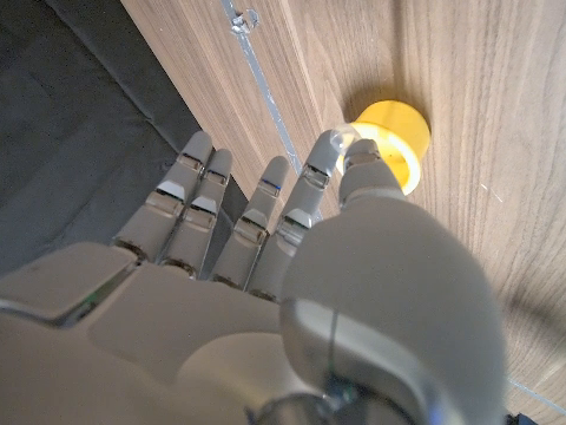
Looking at point (295, 26) and point (471, 26), the camera sits closer to point (471, 26).
The 3D distance between point (448, 92) and point (37, 224) comes to 599 mm.
From the viewpoint of this photo, point (281, 30) is 273 mm away.
The z-distance from the camera to point (475, 163) is 255 mm.
Point (37, 224) has a depth from the camera of 410 mm.
The camera is separated from point (448, 92) by 226 mm.
The estimated depth of point (436, 204) from the camera is 318 mm.
Point (436, 204) and point (475, 163) sit about 71 mm from each other.
